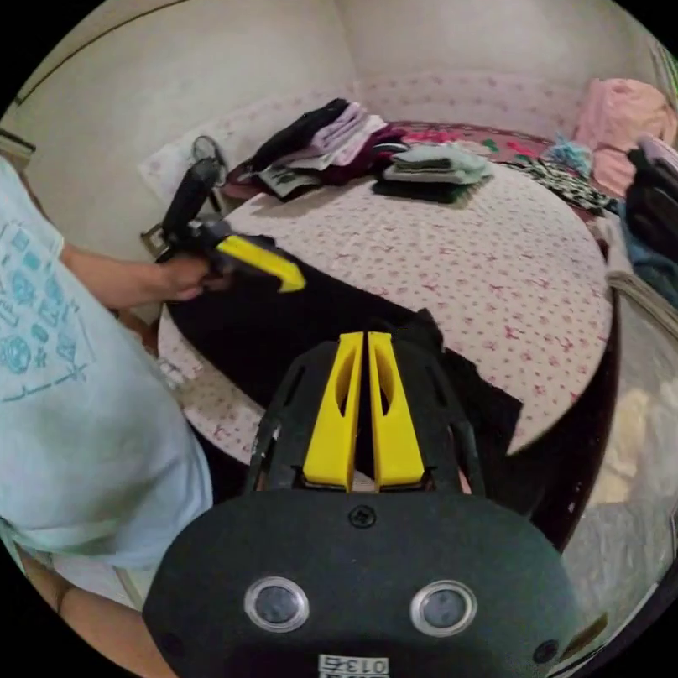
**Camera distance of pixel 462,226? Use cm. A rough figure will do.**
49 centimetres.

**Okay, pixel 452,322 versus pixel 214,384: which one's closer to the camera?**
Pixel 452,322.

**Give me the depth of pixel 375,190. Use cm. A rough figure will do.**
68 centimetres.

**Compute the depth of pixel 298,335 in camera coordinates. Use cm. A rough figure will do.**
40 centimetres.

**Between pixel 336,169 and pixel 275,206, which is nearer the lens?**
Pixel 336,169.

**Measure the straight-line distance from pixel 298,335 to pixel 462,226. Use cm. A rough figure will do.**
47 centimetres.

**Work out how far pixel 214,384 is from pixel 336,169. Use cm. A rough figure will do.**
78 centimetres.

